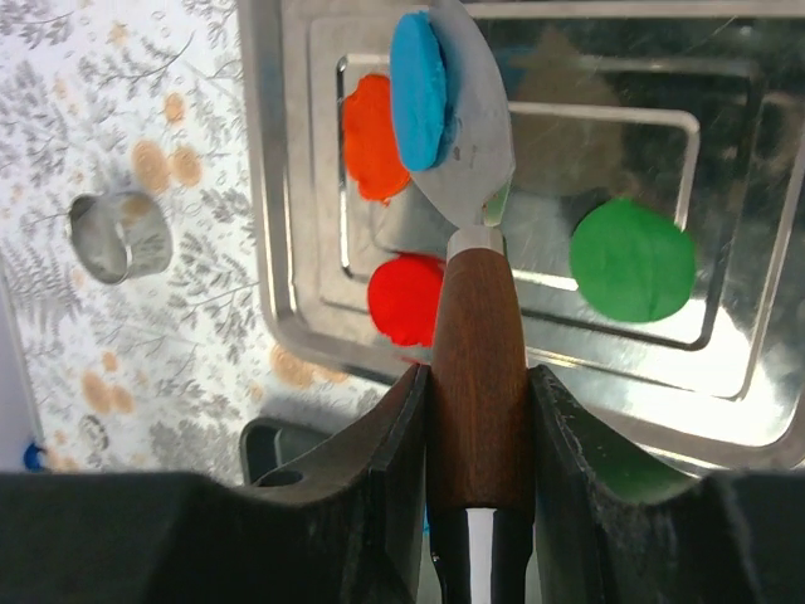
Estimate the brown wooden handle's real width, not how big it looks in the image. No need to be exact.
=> About 1 inch
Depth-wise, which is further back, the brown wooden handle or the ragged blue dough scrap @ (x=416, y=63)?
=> The ragged blue dough scrap
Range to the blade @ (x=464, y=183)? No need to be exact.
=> About 8 inches
